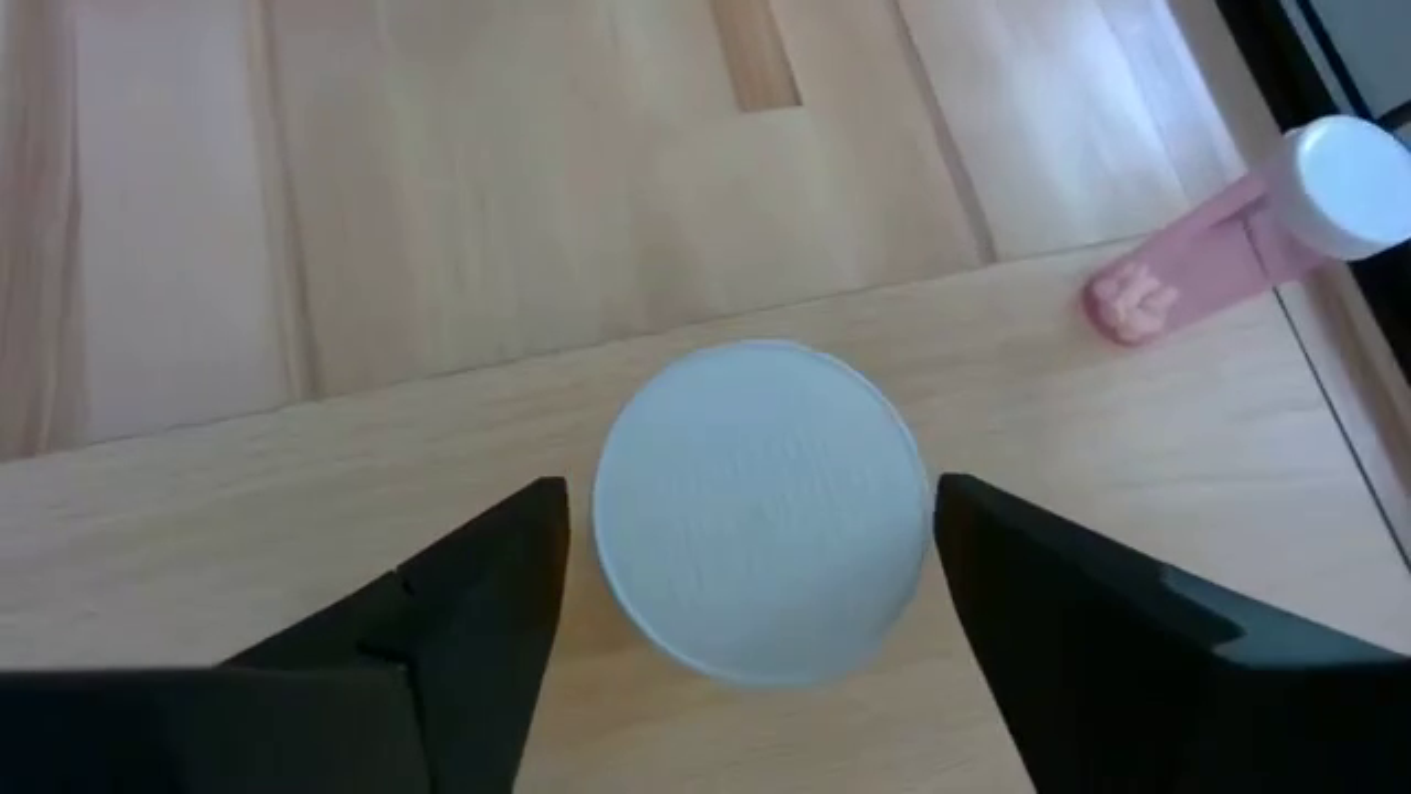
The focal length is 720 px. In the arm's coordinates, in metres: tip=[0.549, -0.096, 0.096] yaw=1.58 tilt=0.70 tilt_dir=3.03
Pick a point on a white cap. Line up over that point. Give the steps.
White cap: pixel (761, 510)
Spot straight below the gripper: (769, 514)
Offset right in the image ~ -0.002 m
Offset up in the image ~ -0.001 m
Image right, in the arm's axes = (cos(yaw), sin(yaw)) = (cos(1.58), sin(1.58)) = (-0.009, 1.000)
Image up, in the arm's axes = (-sin(yaw), cos(yaw)) = (-1.000, -0.009)
Move = offset right * image right + offset up * image up = -0.002 * (-0.009, 1.000) + (-0.001) * (-1.000, -0.009) = (0.001, -0.002) m
Goal = tip + move = (0.549, -0.096) + (0.001, -0.002) = (0.550, -0.098) m
Distance to move = sqrt(0.001**2 + (-0.002)**2) = 0.002 m
Lined up before moving (within 0.02 m)? 0.002 < 0.02, so yes
